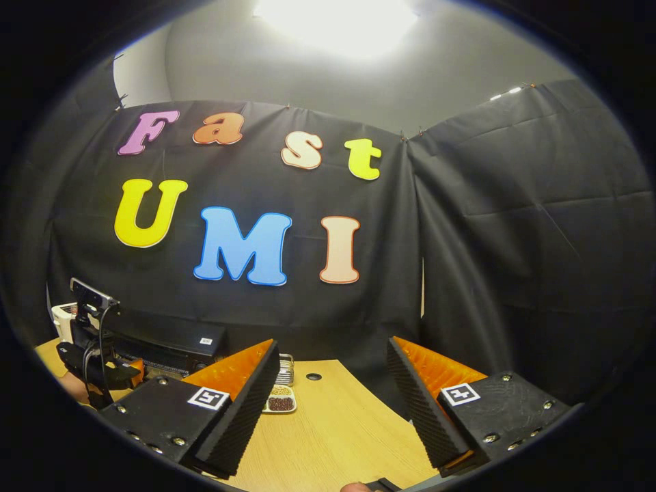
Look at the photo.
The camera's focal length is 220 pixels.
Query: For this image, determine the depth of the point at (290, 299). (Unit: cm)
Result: 79.7
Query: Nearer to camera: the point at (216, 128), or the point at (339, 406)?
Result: point at (339, 406)
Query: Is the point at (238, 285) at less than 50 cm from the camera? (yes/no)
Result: no
